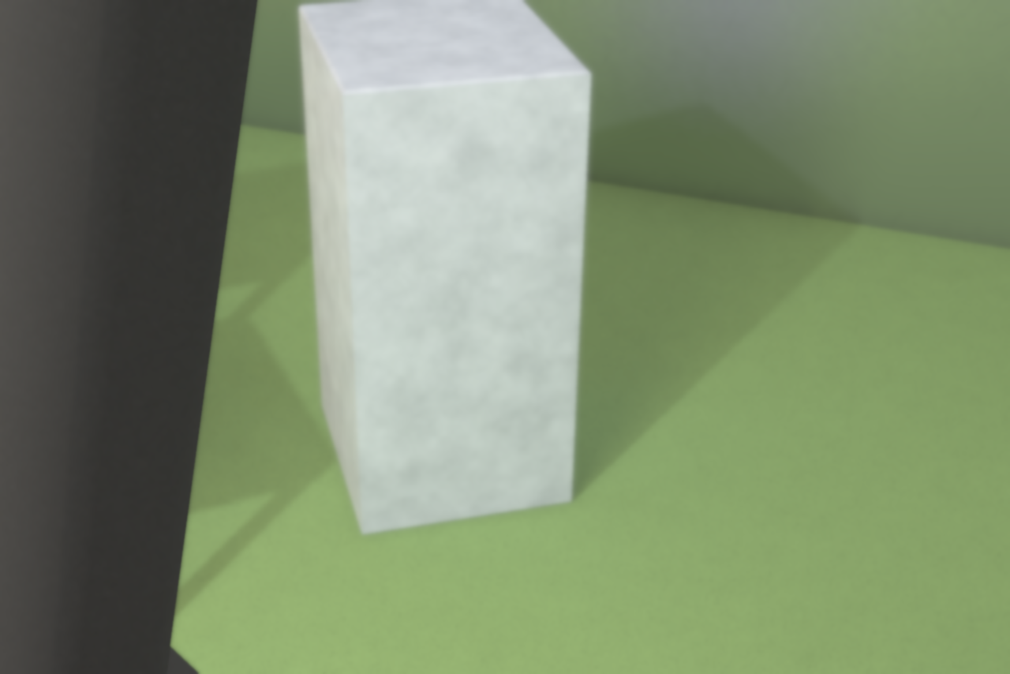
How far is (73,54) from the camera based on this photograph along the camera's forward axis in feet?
0.818

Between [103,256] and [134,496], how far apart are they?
6.1 centimetres

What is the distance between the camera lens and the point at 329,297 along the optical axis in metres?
2.111

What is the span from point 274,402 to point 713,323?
806mm

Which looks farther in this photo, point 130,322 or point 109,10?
point 130,322

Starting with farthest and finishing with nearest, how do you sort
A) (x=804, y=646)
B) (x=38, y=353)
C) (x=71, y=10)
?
(x=804, y=646) > (x=38, y=353) > (x=71, y=10)

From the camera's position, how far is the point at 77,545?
1.012ft

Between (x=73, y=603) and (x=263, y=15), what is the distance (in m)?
3.072

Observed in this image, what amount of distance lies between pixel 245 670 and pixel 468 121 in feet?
2.453

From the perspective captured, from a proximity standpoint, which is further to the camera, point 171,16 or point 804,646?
point 804,646

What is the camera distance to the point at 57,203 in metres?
0.264

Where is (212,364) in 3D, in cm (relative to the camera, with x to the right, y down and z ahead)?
(-49.9, 4.6, 248.9)

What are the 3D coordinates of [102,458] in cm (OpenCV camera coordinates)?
(-8.2, 2.5, 29.8)

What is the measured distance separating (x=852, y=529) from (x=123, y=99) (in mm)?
1975

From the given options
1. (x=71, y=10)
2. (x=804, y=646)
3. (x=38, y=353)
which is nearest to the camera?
(x=71, y=10)

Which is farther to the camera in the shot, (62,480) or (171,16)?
(62,480)

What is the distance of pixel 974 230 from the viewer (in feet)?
9.578

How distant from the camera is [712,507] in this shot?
2158 mm

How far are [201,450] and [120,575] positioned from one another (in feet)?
6.532

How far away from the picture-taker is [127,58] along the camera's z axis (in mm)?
252

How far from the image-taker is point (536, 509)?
2149mm

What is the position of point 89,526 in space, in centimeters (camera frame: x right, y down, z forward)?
(-8.7, 4.0, 30.7)

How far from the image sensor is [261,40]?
10.789ft
